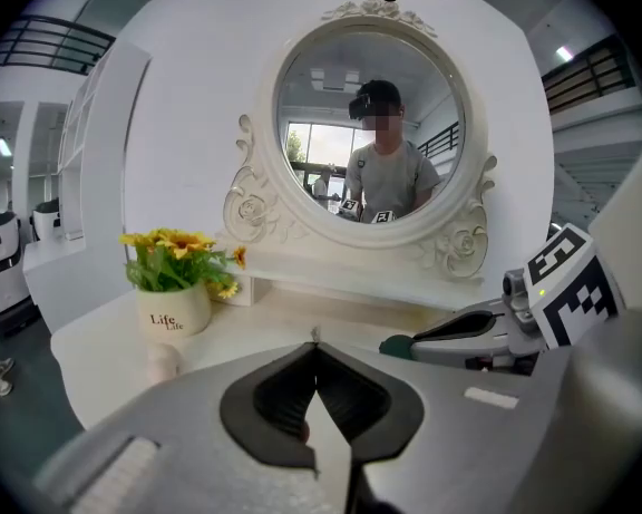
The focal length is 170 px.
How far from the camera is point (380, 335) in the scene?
0.951ft

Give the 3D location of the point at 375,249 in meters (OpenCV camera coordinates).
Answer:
(0.119, -0.017, 0.362)

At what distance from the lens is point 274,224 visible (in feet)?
1.237

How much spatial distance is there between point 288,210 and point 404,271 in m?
0.299

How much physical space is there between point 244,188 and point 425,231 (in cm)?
41.4

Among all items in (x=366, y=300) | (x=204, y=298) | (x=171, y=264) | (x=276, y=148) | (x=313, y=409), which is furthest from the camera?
(x=366, y=300)

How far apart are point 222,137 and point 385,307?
23.40 inches

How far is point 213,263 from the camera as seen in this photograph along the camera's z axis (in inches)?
10.44

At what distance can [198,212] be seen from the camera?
41.9cm

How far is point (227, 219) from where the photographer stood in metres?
0.376

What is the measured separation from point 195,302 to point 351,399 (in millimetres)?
253

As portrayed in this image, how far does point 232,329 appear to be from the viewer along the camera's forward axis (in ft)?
0.806

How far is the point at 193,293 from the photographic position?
0.689 ft

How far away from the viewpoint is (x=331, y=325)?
304 millimetres

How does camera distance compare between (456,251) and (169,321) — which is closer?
(169,321)

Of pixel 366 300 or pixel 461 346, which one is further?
pixel 366 300

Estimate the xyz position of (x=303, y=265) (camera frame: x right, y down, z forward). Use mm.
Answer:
(-35, 18, 340)

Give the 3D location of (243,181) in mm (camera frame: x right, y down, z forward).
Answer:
(-179, -179, 354)

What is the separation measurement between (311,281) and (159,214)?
0.657 metres

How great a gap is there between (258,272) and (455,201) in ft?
1.388

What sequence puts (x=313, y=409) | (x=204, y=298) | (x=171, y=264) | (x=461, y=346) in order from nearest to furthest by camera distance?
1. (x=461, y=346)
2. (x=313, y=409)
3. (x=171, y=264)
4. (x=204, y=298)

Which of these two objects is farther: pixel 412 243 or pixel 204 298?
pixel 412 243

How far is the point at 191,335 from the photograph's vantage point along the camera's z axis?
8.08 inches
